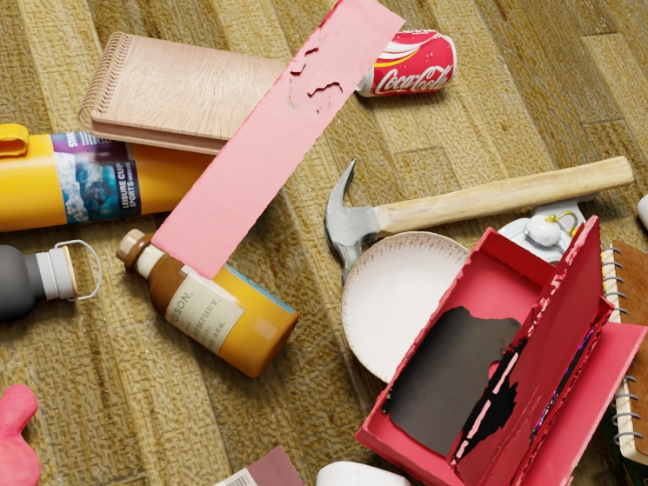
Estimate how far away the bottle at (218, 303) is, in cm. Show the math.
Opposite edges: (120, 242), (280, 348)
Real span parallel to the image plane ~ 16.2 cm
Apparent span = sqrt((280 - 120)**2 + (348 - 242)**2) = 192 px
Focal length ~ 800 px
Depth = focal length * real span / apparent span = 800 * 16.2 / 192 = 67.5 cm
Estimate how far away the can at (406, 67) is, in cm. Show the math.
Opposite edges: (358, 84), (453, 77)
Real span parallel to the image plane ~ 10.0 cm
Apparent span = sqrt((453 - 358)**2 + (84 - 77)**2) = 95 px
Depth = focal length * real span / apparent span = 800 * 10.0 / 95 = 84.2 cm
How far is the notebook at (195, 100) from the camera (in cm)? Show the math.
Opposite edges: (80, 118), (284, 64)
Real span parallel to the image plane ~ 19.1 cm
Apparent span = sqrt((284 - 80)**2 + (118 - 64)**2) = 211 px
Depth = focal length * real span / apparent span = 800 * 19.1 / 211 = 72.4 cm
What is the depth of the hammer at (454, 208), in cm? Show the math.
Opposite edges: (336, 255), (623, 157)
Real span parallel to the image plane ~ 30.5 cm
Apparent span = sqrt((623 - 336)**2 + (255 - 157)**2) = 303 px
Depth = focal length * real span / apparent span = 800 * 30.5 / 303 = 80.5 cm
